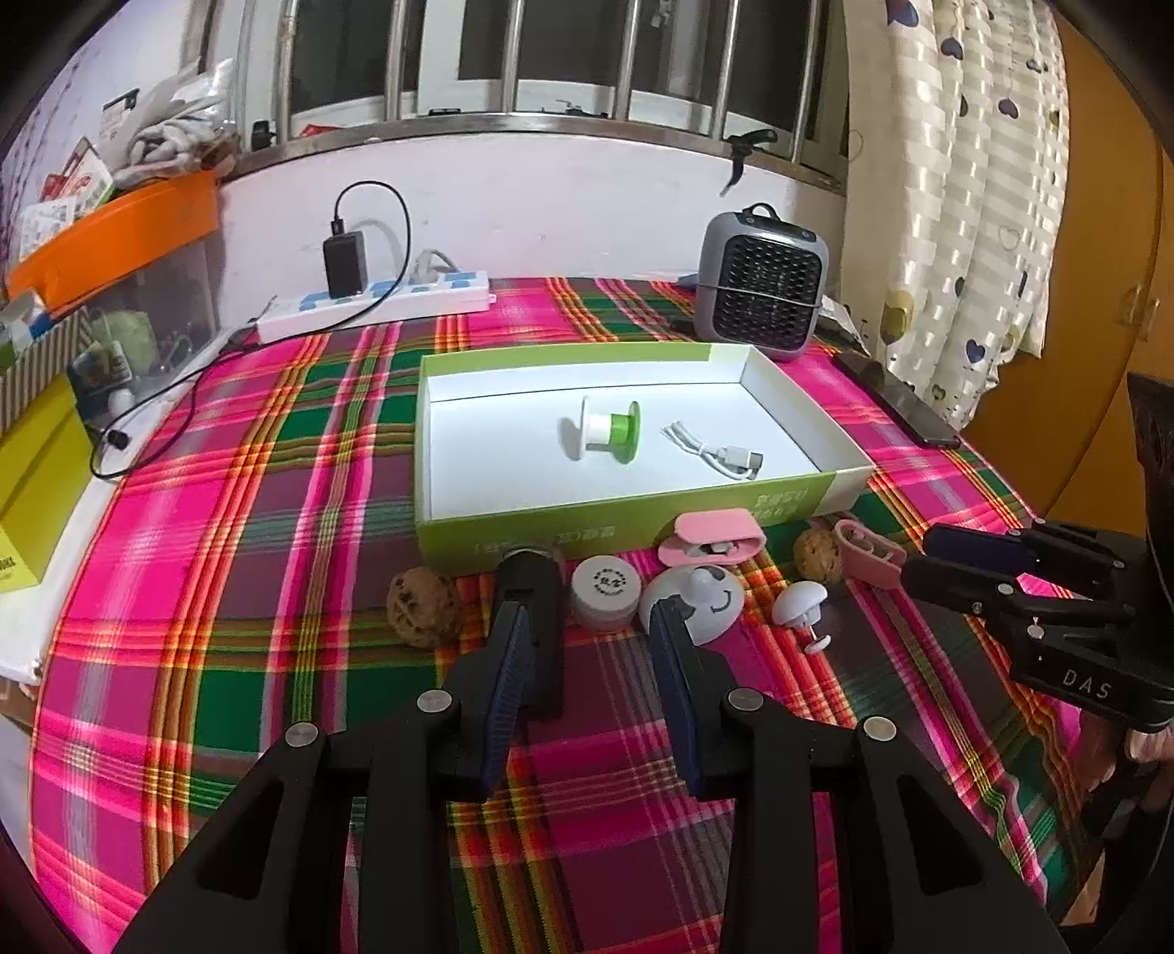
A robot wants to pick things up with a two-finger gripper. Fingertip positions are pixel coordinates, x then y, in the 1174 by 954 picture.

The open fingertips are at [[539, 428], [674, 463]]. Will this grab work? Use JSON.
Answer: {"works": true}

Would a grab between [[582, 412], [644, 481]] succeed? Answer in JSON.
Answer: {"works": true}

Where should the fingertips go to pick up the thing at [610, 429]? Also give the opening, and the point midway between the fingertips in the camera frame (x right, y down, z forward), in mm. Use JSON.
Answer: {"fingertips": [[559, 440], [652, 448]], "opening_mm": 54, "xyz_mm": [11, -31, 256]}

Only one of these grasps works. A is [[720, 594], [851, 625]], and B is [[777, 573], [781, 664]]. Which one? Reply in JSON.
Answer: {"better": "B", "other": "blocked"}

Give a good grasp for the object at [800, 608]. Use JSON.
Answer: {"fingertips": [[784, 579], [787, 660]]}

